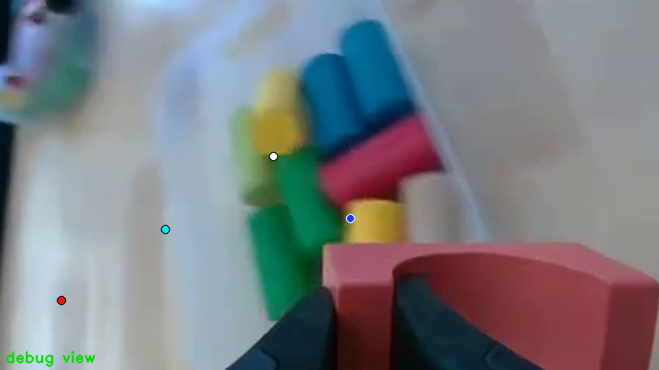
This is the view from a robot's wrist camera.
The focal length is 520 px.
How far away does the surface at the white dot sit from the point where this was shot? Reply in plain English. Looks like 12.0 inches.
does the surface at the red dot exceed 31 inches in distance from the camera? No
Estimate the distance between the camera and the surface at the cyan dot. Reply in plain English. Looks like 15.1 inches.
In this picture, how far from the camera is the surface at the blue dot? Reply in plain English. Depth: 10.4 inches.
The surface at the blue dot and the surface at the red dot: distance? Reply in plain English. roughly 11.9 inches
